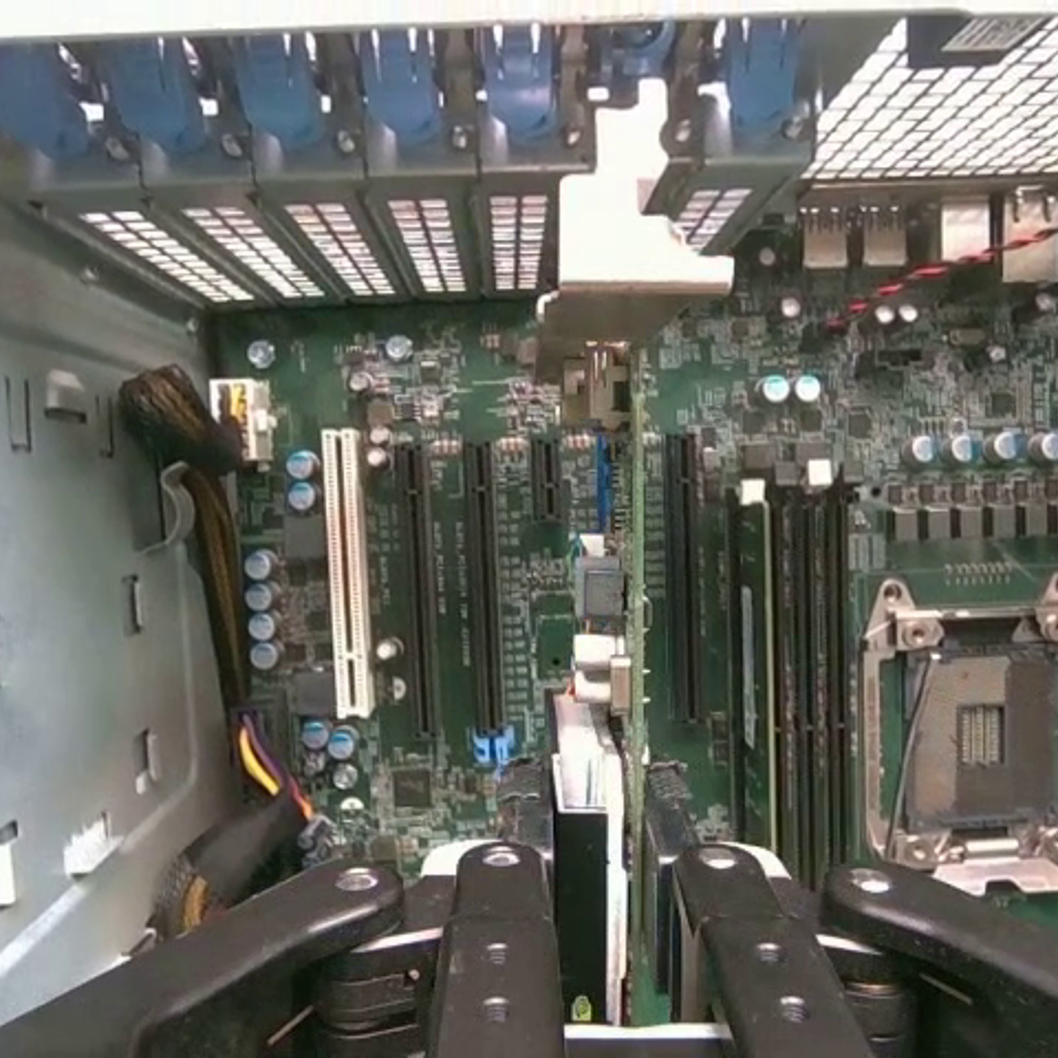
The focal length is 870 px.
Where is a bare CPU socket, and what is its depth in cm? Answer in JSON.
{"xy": [984, 739], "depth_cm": 27.6}
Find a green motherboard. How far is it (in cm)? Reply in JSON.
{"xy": [944, 400], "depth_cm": 27.1}
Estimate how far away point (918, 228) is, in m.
0.253
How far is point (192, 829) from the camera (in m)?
0.238
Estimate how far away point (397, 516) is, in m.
0.266
